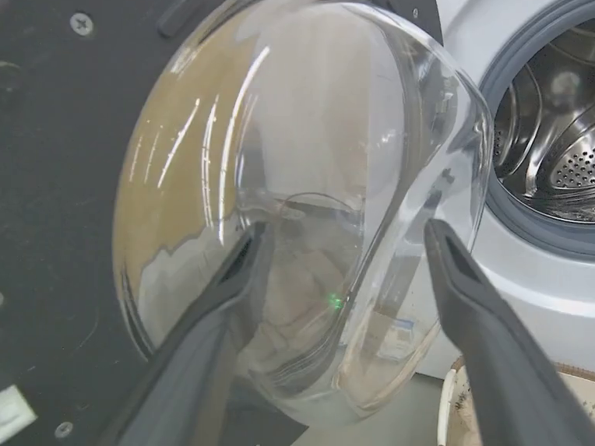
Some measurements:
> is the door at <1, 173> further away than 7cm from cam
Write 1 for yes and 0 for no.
1
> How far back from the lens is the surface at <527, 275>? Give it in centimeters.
51.0cm
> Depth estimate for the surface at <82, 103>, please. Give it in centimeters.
16.5cm
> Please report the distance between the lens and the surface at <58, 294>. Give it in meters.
0.178m
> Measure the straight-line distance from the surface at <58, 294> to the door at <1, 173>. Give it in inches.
2.2in
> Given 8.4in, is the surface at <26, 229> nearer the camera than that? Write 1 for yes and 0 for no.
1
